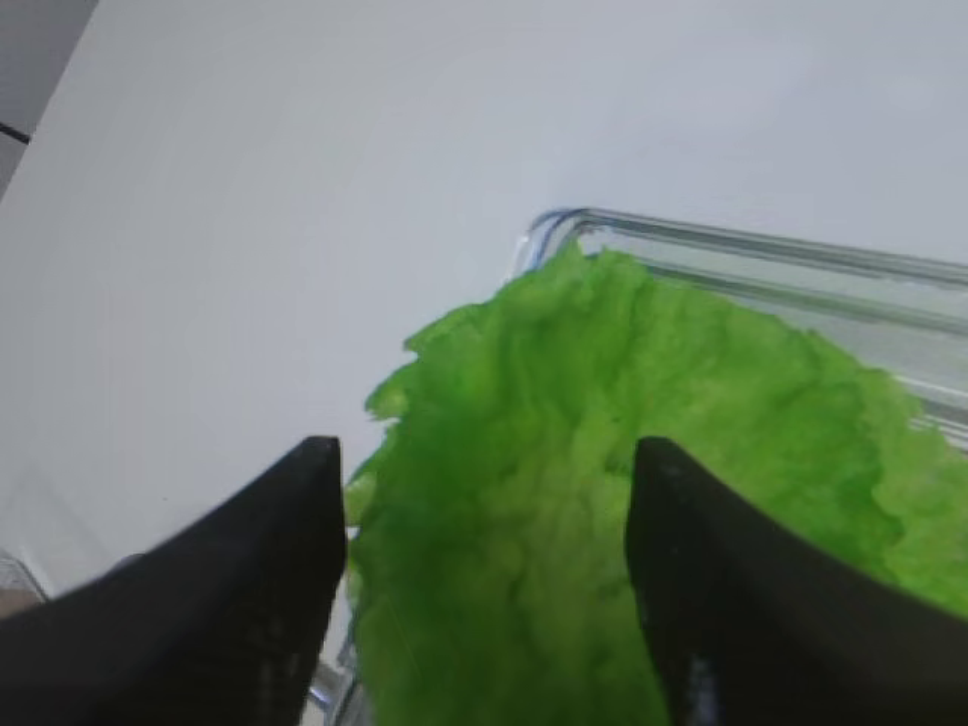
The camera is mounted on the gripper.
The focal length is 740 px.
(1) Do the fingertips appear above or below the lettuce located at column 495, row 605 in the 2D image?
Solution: above
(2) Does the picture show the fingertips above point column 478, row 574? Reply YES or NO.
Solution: YES
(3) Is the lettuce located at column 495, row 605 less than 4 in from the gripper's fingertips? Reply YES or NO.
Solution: YES
